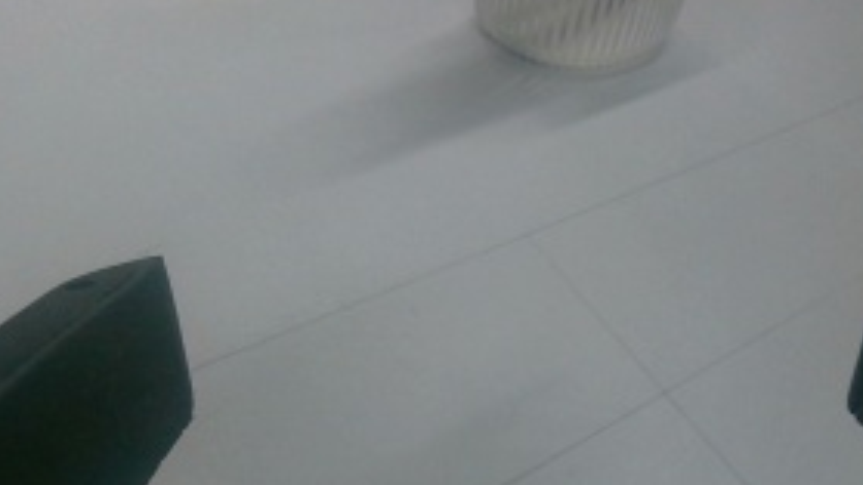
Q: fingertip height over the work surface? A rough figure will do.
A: 126 mm
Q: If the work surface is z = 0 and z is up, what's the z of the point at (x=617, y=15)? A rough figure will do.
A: 36 mm
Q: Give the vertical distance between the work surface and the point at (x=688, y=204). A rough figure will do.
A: 0 mm
